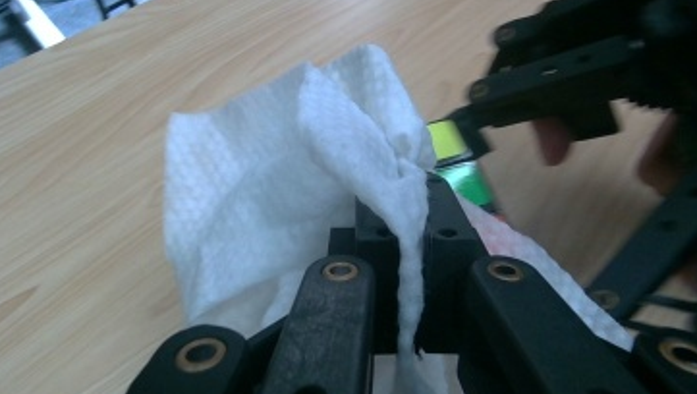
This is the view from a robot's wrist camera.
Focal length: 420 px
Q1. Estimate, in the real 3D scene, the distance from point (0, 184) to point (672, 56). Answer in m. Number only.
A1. 0.324

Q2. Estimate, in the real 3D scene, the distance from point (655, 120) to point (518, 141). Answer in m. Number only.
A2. 0.084

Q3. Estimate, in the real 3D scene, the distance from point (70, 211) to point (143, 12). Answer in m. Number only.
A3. 0.194

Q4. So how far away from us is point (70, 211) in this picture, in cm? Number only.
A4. 23.4

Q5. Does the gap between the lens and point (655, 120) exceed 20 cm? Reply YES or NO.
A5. YES

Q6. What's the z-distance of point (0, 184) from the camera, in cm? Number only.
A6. 24.9

